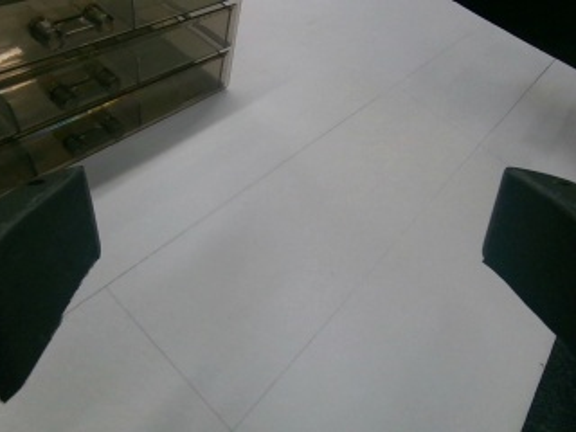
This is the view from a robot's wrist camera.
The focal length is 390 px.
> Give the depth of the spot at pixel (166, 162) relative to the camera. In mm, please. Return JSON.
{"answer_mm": 244}
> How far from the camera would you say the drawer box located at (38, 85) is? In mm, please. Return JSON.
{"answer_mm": 177}
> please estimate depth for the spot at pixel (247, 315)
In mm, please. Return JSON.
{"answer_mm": 199}
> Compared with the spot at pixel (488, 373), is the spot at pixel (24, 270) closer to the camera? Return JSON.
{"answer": true}
